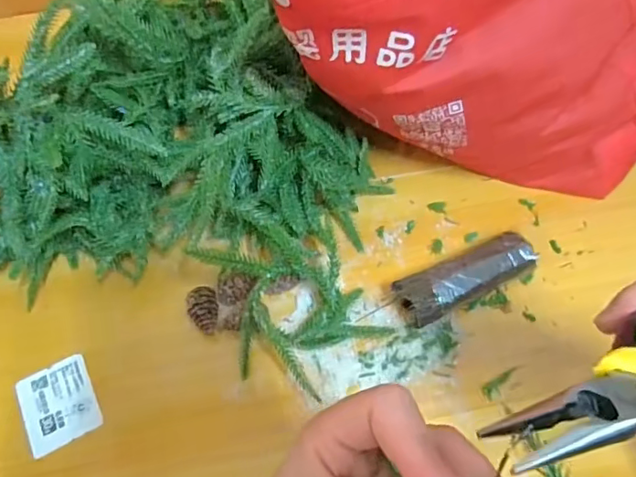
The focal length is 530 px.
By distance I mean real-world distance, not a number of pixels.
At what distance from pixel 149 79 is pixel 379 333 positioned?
27.8 cm

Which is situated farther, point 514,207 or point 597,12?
point 514,207

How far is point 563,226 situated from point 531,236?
1.11 inches

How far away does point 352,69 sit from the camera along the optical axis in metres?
0.339

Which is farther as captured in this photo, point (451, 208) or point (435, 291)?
point (451, 208)

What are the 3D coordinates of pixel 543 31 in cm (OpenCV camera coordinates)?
(15.2, -14.0, 36.0)

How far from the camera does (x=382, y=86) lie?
0.346 meters

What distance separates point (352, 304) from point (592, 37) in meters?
0.255

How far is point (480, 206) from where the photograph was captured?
17.78 inches

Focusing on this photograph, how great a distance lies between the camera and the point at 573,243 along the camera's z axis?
16.96 inches

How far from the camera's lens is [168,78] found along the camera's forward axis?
444 mm

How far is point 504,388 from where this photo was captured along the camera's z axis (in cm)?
37.1

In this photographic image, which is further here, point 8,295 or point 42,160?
point 8,295

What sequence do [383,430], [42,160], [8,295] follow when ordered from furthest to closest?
[8,295]
[42,160]
[383,430]

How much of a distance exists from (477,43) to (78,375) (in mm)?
362

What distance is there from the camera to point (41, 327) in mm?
410

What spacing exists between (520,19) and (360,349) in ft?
0.818

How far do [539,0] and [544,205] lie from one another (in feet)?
0.553

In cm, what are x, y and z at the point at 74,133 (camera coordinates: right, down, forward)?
(-17.2, -7.4, 37.6)

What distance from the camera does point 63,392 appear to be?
381mm

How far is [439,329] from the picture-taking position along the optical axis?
0.392 meters

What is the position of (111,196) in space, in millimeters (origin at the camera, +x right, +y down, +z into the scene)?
(-166, -34, 428)

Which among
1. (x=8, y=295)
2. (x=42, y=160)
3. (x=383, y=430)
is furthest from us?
(x=8, y=295)
